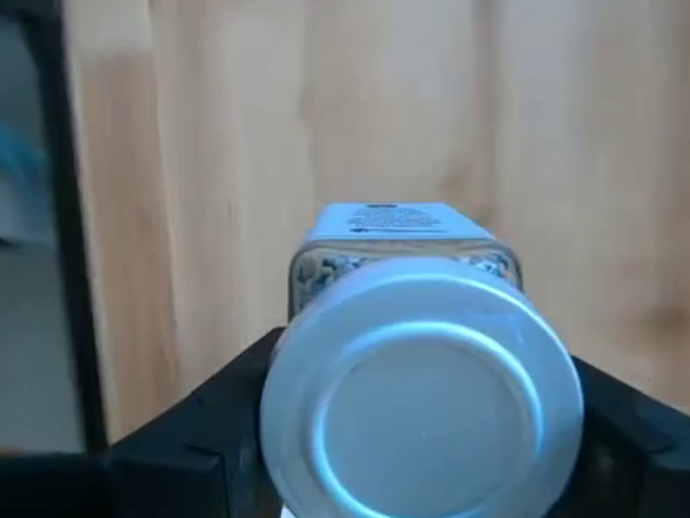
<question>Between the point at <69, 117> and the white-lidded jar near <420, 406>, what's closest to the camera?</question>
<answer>I'd say the white-lidded jar near <420, 406>.</answer>
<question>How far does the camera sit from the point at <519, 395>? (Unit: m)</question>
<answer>It's roughly 0.070 metres from the lens.</answer>
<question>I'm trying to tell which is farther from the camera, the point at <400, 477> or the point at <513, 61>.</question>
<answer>the point at <513, 61></answer>
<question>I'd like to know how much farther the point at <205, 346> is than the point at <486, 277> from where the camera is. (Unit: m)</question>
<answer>Around 0.229 metres deeper.</answer>
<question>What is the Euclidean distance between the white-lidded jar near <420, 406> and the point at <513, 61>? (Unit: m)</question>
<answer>Best guess: 0.230 metres.</answer>
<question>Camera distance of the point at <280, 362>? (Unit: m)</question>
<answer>It's about 0.072 metres away.</answer>
